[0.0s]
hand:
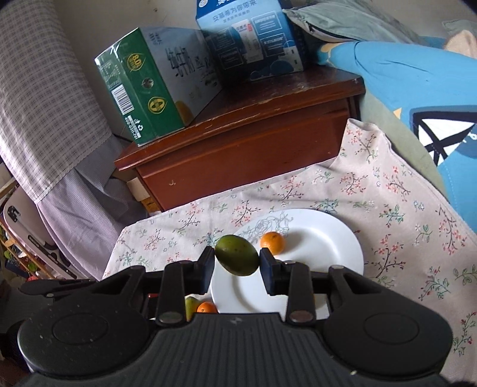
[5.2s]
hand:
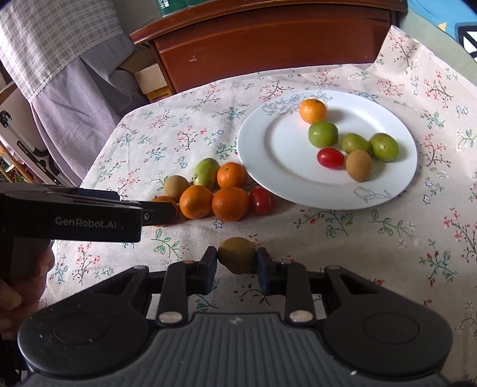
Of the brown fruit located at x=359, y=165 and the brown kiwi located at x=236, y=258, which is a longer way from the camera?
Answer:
brown fruit
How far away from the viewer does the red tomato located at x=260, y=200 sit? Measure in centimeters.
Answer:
18.3
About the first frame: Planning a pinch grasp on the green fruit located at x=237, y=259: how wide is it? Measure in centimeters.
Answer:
3.2
